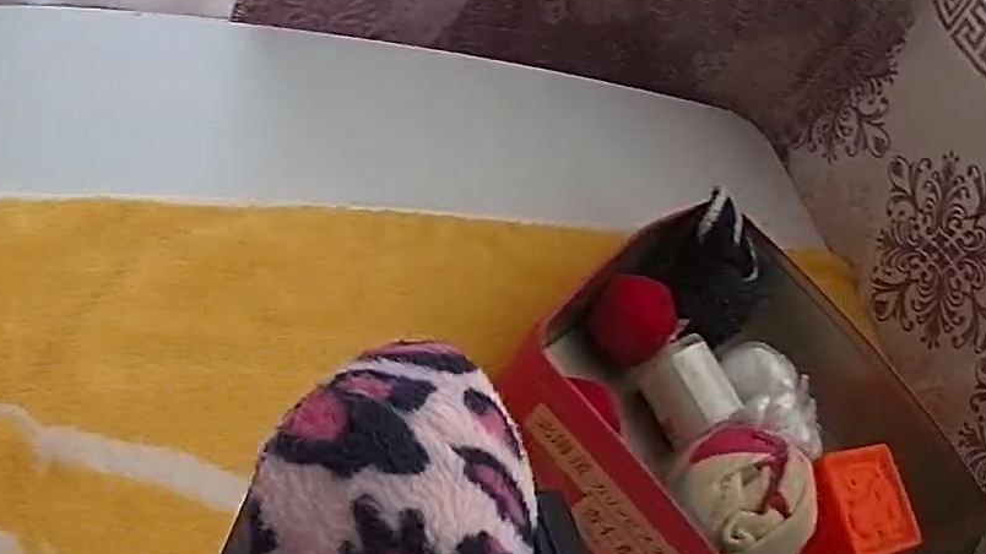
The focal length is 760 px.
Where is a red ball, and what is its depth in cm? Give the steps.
Location: (630, 313)
Edge pixels: (599, 351), (665, 285)
Apparent size = √((665 - 599)² + (351 - 285)²) = 93 px
Physical size ≈ 4.3 cm
Depth = focal length × physical size / apparent size = 760 × 4.3 / 93 = 35.1 cm
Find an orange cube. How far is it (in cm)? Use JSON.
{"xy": [866, 505], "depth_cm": 28.5}
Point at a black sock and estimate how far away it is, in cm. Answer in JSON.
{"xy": [713, 266], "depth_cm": 34.5}
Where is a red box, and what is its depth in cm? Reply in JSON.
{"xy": [590, 470], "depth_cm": 26.9}
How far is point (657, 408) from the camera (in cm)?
32.6
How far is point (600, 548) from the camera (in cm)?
28.4
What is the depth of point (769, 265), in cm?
36.5
